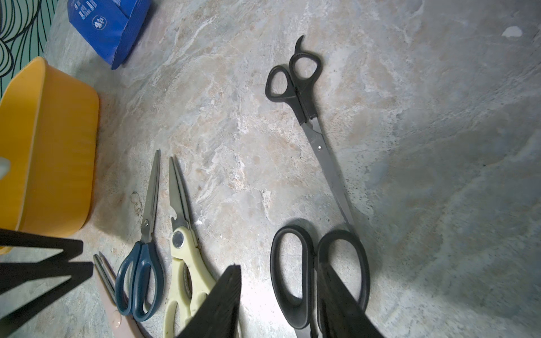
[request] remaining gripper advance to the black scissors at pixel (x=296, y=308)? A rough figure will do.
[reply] Measured along the approach axis, the fingertips are short of the black scissors at pixel (x=296, y=308) by 2 cm.
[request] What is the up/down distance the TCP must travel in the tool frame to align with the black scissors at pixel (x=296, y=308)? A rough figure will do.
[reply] In the gripper frame, the vertical correction needed to align with the black scissors at pixel (x=296, y=308) is 6 cm down.
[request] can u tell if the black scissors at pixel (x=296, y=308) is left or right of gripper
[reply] To reach the black scissors at pixel (x=296, y=308), the hand has to go right.
